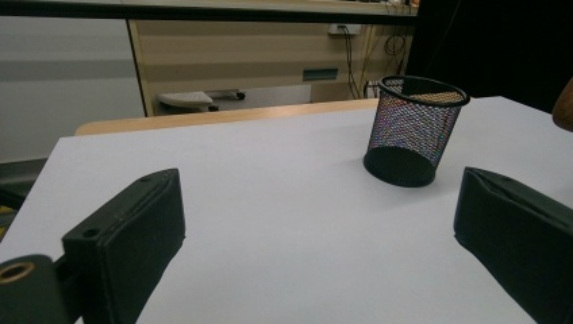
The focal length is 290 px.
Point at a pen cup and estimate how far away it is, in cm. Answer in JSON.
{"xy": [420, 104], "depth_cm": 26.9}
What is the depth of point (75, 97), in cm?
120.2
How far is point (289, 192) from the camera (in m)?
0.29
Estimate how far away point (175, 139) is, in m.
0.38
